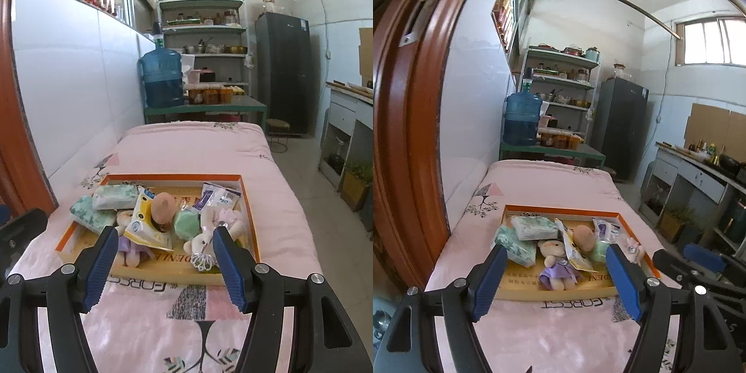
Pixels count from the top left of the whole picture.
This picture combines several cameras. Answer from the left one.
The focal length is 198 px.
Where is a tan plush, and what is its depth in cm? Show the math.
Pixel: (164, 206)
Endpoints: (164, 192), (164, 224)
Apparent span = 224 − 192 = 32 px
Real span ≈ 5.0 cm
Distance = focal length × real span ÷ apparent span = 198 × 5.0 ÷ 32 = 30.9 cm
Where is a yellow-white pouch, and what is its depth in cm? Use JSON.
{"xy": [143, 225], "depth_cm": 27.6}
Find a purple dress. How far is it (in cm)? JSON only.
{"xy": [130, 247], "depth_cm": 26.7}
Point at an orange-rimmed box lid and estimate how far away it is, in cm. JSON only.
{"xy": [245, 208], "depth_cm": 32.5}
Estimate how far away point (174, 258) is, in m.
0.28
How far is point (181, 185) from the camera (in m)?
0.42
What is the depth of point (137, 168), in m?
0.53
